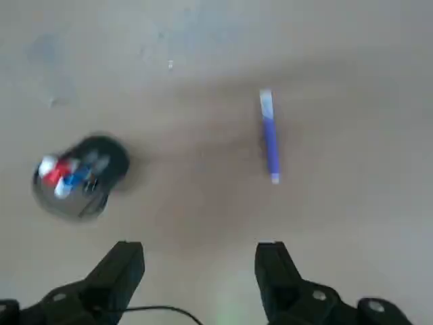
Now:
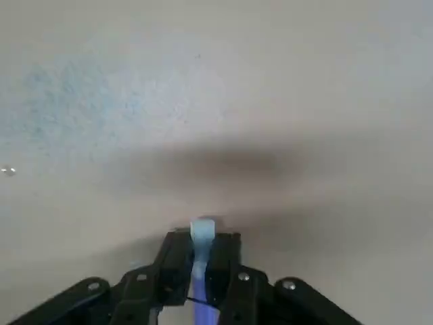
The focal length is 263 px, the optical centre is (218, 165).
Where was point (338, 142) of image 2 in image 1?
[341, 45]
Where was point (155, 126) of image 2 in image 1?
[247, 38]
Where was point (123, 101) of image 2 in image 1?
[232, 24]
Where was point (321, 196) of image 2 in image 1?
[329, 75]
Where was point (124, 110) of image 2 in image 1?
[232, 29]
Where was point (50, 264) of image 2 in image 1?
[193, 111]
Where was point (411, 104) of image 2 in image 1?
[383, 23]
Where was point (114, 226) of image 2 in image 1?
[224, 91]
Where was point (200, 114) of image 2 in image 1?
[271, 31]
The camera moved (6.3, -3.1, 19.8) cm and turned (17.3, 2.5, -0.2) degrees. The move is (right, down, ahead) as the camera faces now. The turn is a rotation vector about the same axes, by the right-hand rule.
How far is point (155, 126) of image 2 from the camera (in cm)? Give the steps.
Match in image 1: (247, 38)
Lens distortion: small
With the camera's turn undone = (247, 38) rotated by (-17.3, -2.5, 0.2) degrees = (234, 126)
Disparity in x = 234 - 155 = 79 px
Pixels from centre = 234 - 218 = 16 px
Depth = (focal length * move right - pixels from centre * move ahead) / disparity = (263 * 6.3 - 16 * 19.8) / 79 = (1656.9 - 316.8) / 79 = 1340.1 / 79 = 17.0 cm
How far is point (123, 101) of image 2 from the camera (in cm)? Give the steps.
Match in image 1: (232, 24)
Lens distortion: small
With the camera's turn undone = (232, 24) rotated by (-17.3, -2.5, 0.2) degrees = (220, 115)
Disparity in x = 220 - 123 = 97 px
Pixels from centre = 220 - 218 = 2 px
Depth = (focal length * move right - pixels from centre * move ahead) / disparity = (263 * 6.3 - 2 * 19.8) / 97 = (1656.9 - 39.6) / 97 = 1617.3 / 97 = 16.7 cm
